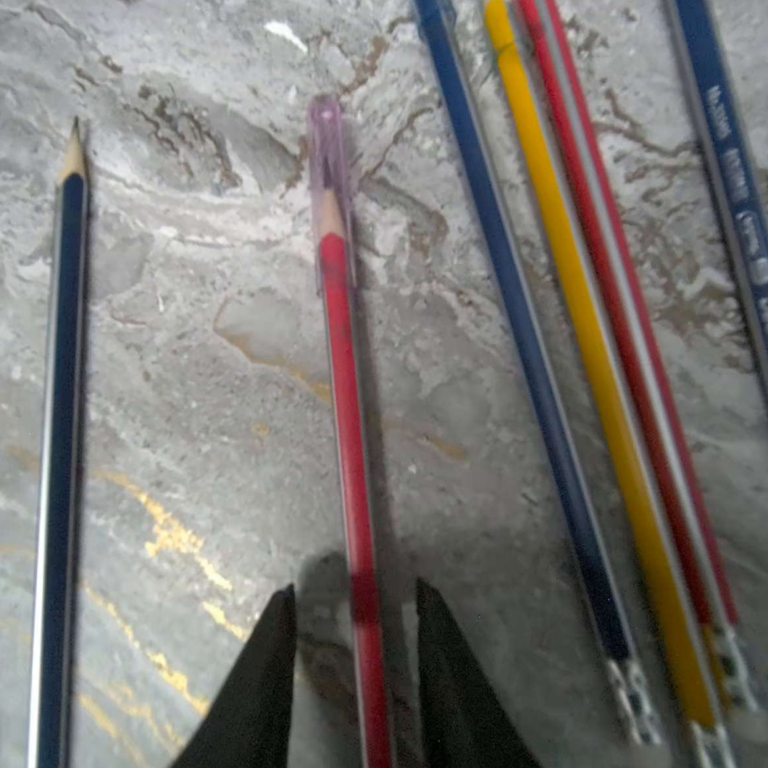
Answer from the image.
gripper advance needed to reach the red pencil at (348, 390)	0.026 meters
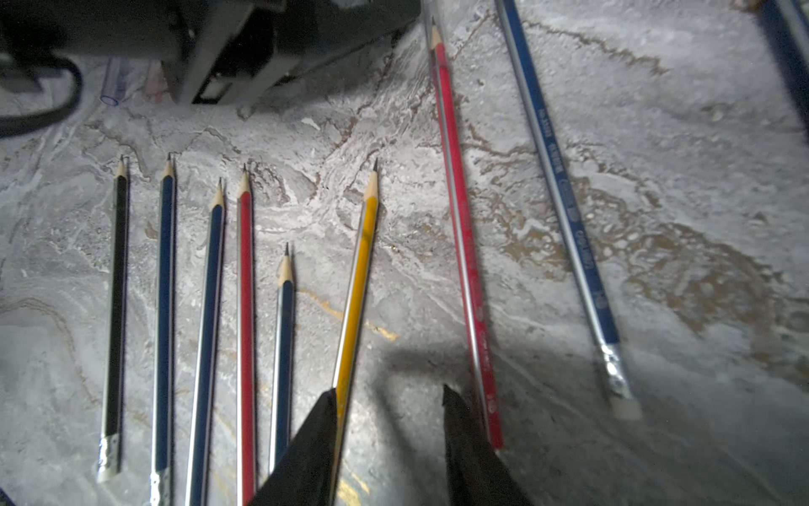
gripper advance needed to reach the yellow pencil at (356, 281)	0.042 meters
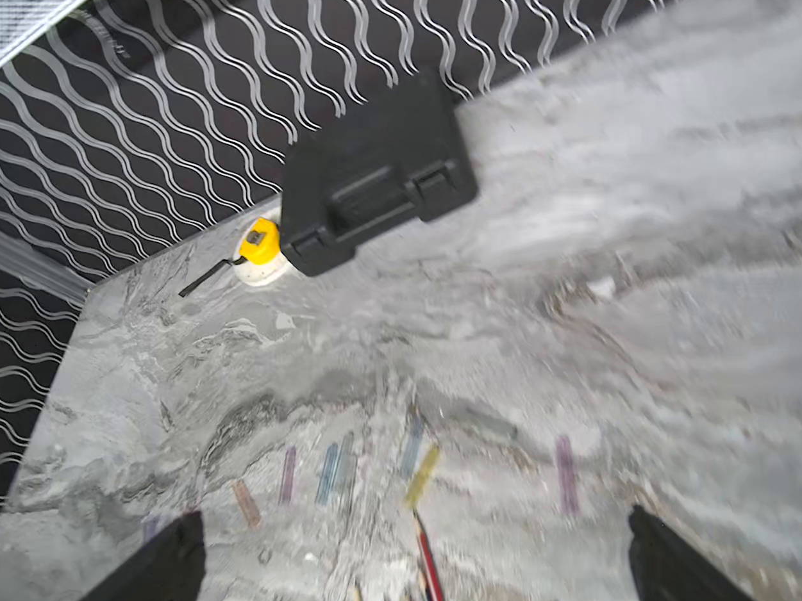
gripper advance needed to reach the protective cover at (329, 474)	0.231 meters
